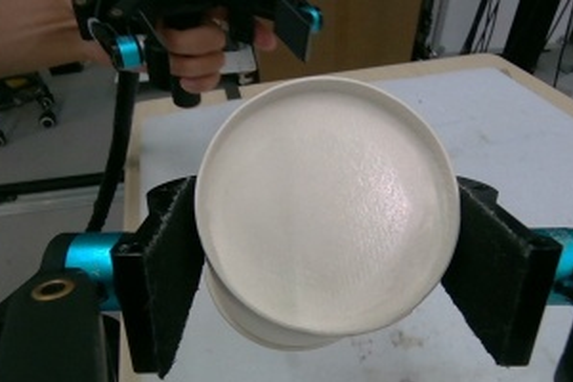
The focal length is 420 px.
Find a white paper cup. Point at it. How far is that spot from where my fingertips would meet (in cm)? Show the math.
Where the fingertips would meet: at (317, 252), depth ≈ 11.2 cm
White paper cup: at (327, 191), depth ≈ 9.6 cm
Forward = object depth - fingertip depth = 9.6 - 11.2 = -1.6 cm
Right of the fingertips ≈ 0.1 cm
Down from the fingertips ≈ -1.5 cm
Total distance = sqrt(forward^2 + right^2 + down^2) = sqrt((-1.6)^2 + 0.1^2 + (-1.5)^2) = 2.2 cm
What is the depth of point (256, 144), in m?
0.097
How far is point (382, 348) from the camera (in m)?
0.278
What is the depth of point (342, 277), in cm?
9.2
